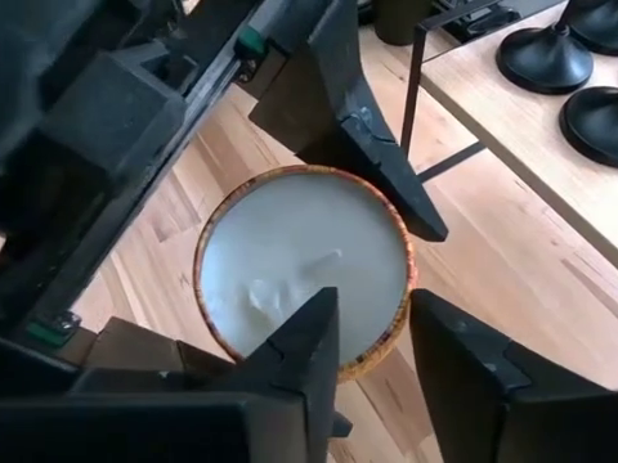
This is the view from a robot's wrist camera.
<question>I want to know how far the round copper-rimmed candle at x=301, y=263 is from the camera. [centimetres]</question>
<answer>About 11.6 centimetres</answer>
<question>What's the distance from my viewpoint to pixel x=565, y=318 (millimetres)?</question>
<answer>About 346 millimetres</answer>
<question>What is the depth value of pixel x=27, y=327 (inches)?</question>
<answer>About 3.3 inches</answer>
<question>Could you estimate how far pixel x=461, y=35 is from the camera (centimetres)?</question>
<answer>About 53.1 centimetres</answer>
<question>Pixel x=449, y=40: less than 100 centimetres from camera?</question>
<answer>Yes</answer>
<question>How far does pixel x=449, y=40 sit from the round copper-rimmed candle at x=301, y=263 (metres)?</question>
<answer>About 0.531 metres</answer>
